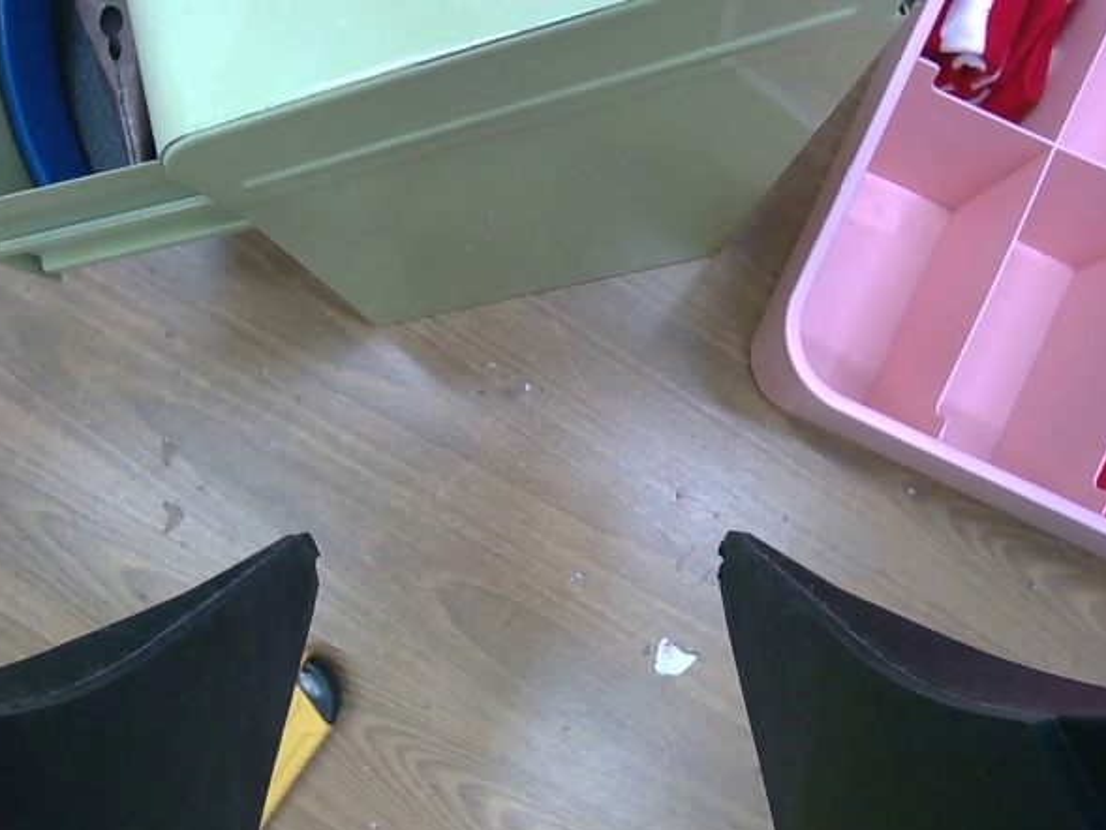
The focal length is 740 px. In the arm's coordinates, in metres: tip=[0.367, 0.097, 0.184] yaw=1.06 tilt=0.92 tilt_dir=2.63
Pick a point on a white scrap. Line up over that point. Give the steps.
White scrap: at (673, 661)
Going straight down, the gripper lands at: (533, 518)
Offset right in the image ≈ 0.059 m
Offset up in the image ≈ -0.062 m
Image right, in the arm's axes = (cos(yaw), sin(yaw)) = (cos(1.06), sin(1.06)) = (0.489, 0.872)
Image up, in the arm's axes = (-sin(yaw), cos(yaw)) = (-0.872, 0.489)
Move = offset right × image right + offset up × image up = 0.059 × (0.489, 0.872) + (-0.062) × (-0.872, 0.489) = (0.083, 0.021) m
New position = tip + move = (0.367, 0.097) + (0.083, 0.021) = (0.450, 0.118) m
Distance to move = √(0.083² + 0.021²) = 0.086 m
Already lined up (within 0.02 m)? 0.086 ≥ 0.02, so no
